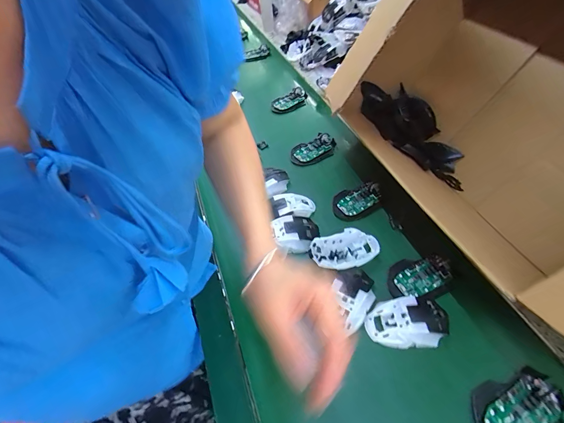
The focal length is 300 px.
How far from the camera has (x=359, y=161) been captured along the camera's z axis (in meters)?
0.702

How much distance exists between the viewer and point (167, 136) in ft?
0.750

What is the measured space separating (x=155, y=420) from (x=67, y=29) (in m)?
0.555

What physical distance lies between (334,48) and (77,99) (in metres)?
0.888

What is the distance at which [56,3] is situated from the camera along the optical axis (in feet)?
0.497

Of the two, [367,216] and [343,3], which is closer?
[367,216]

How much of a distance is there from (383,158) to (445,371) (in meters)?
0.326

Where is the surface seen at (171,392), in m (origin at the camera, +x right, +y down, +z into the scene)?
(-0.182, 0.300, 0.494)

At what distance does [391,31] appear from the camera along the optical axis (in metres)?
0.433

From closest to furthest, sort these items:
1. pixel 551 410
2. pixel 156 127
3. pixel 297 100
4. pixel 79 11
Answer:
pixel 79 11, pixel 156 127, pixel 551 410, pixel 297 100

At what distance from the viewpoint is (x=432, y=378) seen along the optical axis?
404 mm

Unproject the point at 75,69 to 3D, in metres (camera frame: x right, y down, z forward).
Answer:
(-0.114, -0.078, 0.165)

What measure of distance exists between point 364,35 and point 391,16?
8.3 cm

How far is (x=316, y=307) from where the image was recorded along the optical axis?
0.243 meters

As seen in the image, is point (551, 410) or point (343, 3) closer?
point (551, 410)

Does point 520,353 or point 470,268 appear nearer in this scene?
point 520,353

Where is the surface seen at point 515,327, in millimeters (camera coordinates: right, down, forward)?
(338, 168, 433)

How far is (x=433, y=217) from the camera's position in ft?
1.405

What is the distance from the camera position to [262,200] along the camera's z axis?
337mm

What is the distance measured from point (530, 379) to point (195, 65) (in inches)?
20.35

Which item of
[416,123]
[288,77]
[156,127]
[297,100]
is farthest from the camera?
[288,77]

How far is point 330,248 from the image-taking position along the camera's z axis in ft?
1.693

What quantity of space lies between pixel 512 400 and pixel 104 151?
1.673ft
